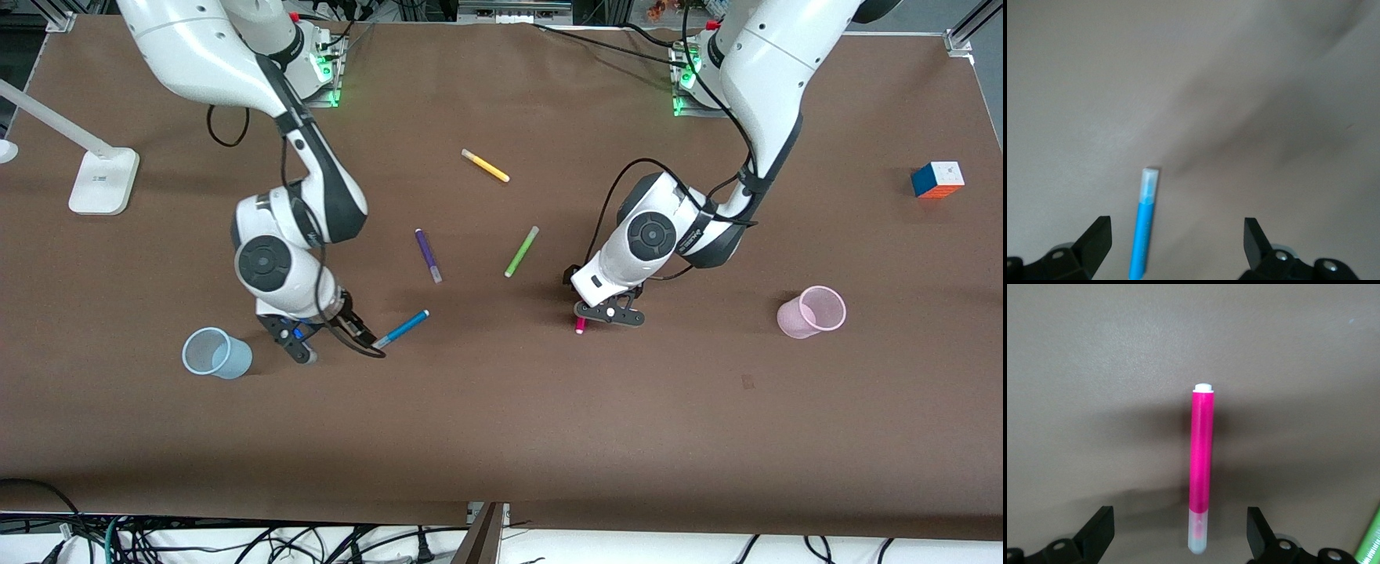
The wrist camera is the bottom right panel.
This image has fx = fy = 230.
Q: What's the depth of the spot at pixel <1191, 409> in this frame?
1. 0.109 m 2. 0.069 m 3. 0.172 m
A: 3
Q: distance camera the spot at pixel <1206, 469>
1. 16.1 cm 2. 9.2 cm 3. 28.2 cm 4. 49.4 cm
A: 1
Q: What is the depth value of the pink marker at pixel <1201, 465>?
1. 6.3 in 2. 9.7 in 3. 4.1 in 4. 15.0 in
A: 1
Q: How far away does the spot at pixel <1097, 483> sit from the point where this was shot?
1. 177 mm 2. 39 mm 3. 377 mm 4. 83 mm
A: 1
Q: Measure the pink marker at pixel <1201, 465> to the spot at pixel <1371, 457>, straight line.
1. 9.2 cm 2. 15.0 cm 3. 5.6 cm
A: 2
